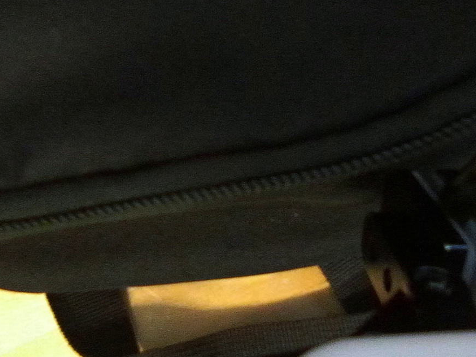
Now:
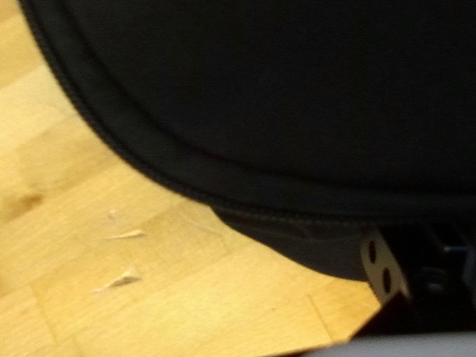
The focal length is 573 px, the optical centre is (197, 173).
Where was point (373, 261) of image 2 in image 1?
on the gripper
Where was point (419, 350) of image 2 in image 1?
on the gripper
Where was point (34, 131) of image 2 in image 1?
out of view
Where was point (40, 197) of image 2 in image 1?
out of view
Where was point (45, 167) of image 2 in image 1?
out of view
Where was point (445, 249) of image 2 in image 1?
on the gripper
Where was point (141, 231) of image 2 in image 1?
out of view
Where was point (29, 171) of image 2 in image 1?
out of view
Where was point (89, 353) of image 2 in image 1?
out of view
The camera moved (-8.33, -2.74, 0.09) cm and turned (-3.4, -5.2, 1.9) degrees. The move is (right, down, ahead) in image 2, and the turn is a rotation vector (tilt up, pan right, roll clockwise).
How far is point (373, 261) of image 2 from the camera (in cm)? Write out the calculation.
Match in image 1: it moves with the camera, so can't triangulate
Depth by eye ~ 14.5 cm
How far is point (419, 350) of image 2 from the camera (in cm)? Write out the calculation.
Match in image 1: it moves with the camera, so can't triangulate
Depth by eye ~ 7.9 cm
